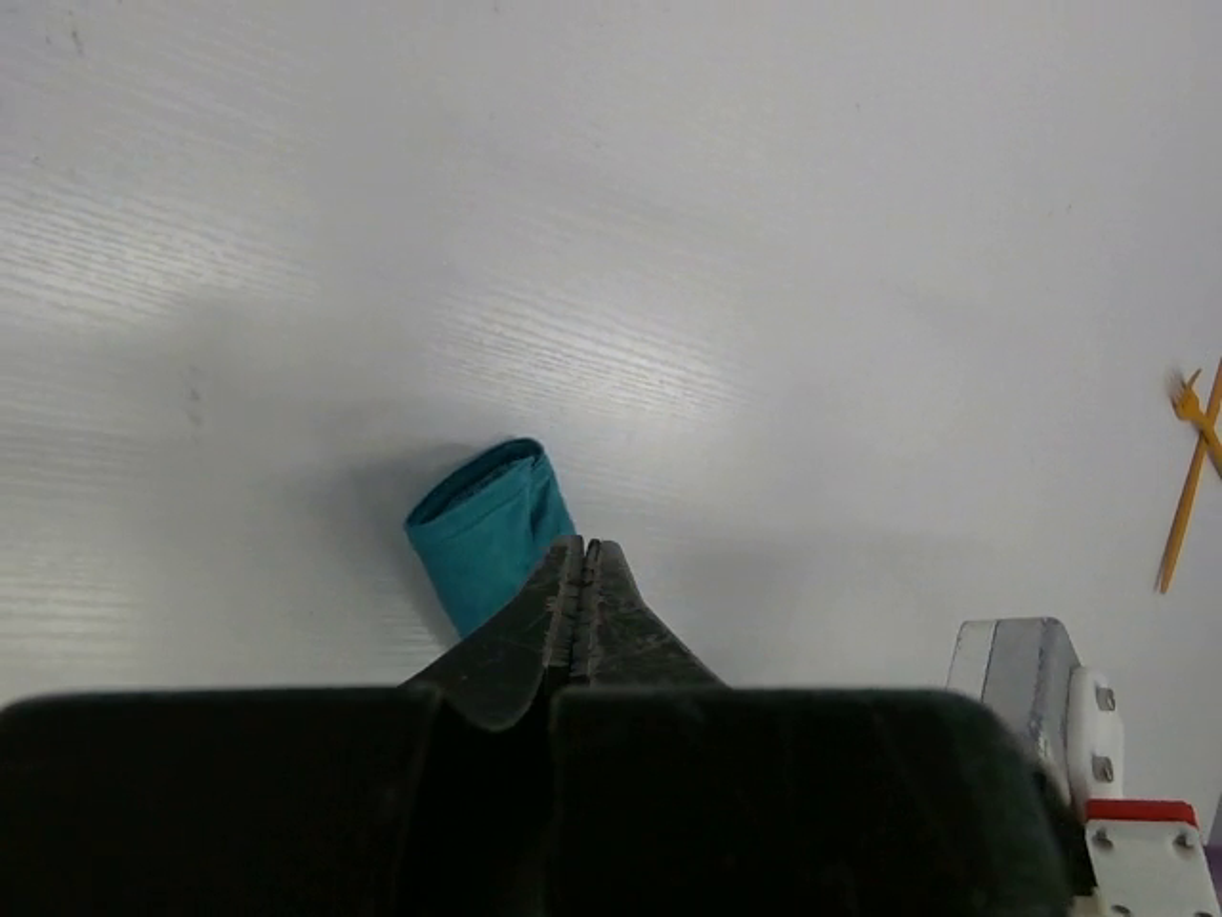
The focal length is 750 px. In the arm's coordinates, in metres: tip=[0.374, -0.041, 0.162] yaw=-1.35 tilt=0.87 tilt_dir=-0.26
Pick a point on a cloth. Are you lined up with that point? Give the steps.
Cloth: pixel (482, 530)
Spot straight below the gripper: (408, 464)
Gap right in the picture ≈ 0.019 m
Gap up in the picture ≈ -0.022 m
Picture right, in the arm's axes = (cos(yaw), sin(yaw)) = (cos(-1.35), sin(-1.35)) = (0.219, -0.976)
Picture up, in the arm's axes = (-sin(yaw), cos(yaw)) = (0.976, 0.219)
Move = gap right × picture right + gap up × picture up = 0.019 × (0.219, -0.976) + (-0.022) × (0.976, 0.219) = (-0.017, -0.023) m
New position = tip + move = (0.374, -0.041) + (-0.017, -0.023) = (0.357, -0.064) m
Length of the move = √((-0.017)² + (-0.023)²) = 0.029 m
Lined up (within 0.02 m)? 0.029 ≥ 0.02, so no
